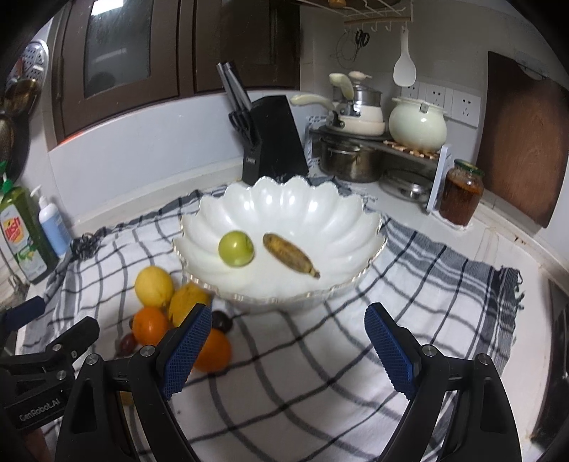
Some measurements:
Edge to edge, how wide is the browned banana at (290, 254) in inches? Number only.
1.1
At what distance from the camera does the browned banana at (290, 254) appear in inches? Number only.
11.3
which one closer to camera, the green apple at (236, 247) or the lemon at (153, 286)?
lemon
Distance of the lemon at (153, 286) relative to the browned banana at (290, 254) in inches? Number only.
7.0
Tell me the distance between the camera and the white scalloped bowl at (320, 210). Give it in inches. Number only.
15.1
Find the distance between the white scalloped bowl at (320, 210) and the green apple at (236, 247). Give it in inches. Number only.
6.9
